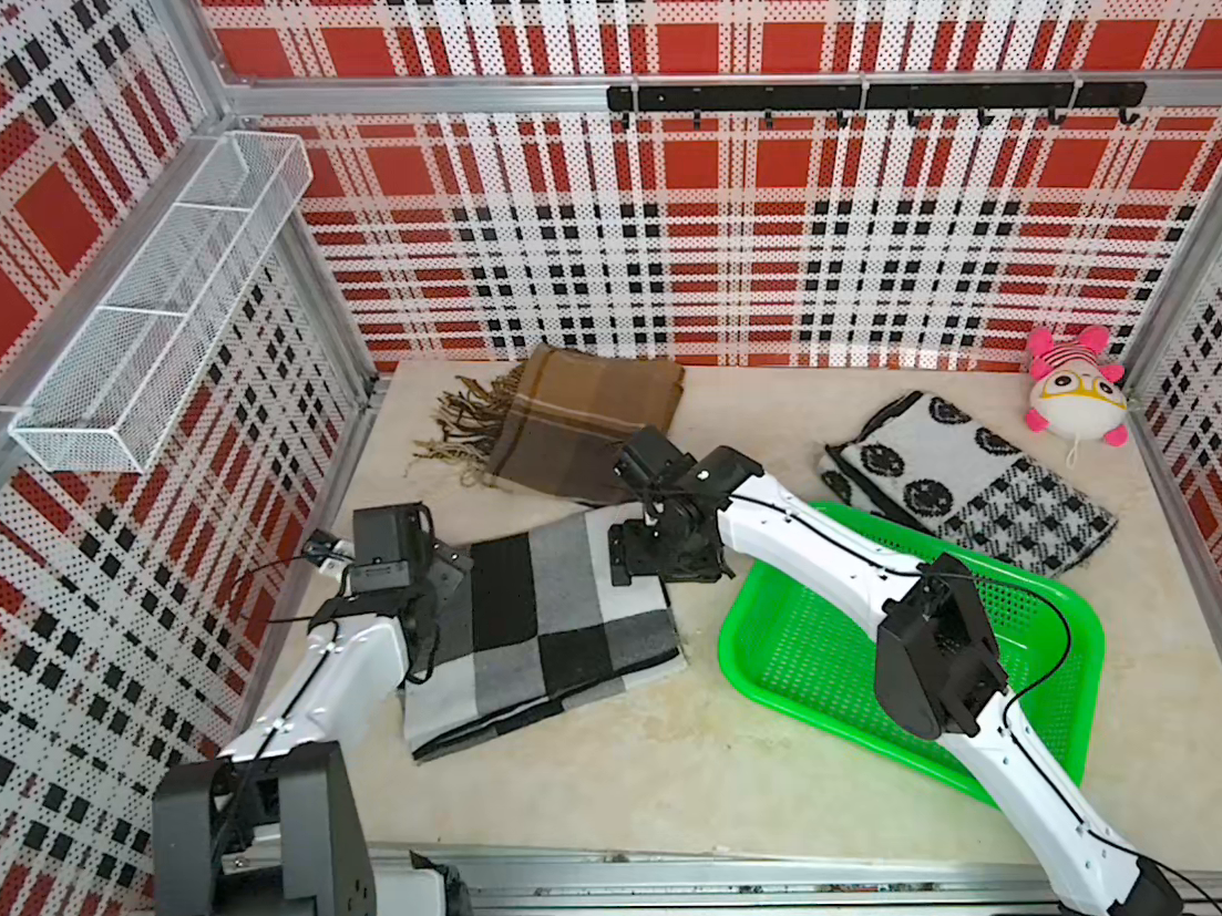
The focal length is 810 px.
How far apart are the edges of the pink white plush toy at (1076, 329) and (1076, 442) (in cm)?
19.5
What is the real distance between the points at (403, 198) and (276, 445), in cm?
36.1
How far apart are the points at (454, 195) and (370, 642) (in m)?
0.66
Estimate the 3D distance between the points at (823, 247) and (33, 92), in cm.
85.0
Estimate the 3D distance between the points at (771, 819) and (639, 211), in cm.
75.2
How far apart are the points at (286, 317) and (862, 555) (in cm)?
86.1
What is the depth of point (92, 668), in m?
0.74
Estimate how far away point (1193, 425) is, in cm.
113.2
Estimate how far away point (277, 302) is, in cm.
106.9
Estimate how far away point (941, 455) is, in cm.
108.6
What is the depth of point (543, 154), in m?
0.99
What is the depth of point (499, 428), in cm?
114.2
